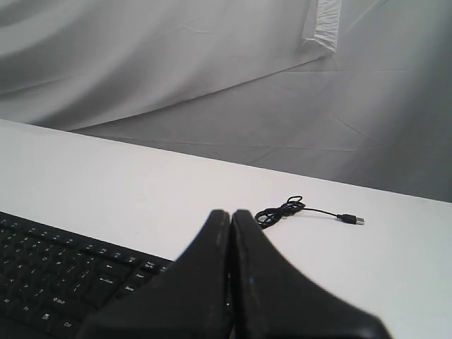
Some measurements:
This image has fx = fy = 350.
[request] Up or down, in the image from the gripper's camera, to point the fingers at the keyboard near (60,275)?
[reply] down
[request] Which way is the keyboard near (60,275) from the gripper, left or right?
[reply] left
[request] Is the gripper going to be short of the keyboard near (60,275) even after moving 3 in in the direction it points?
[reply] yep
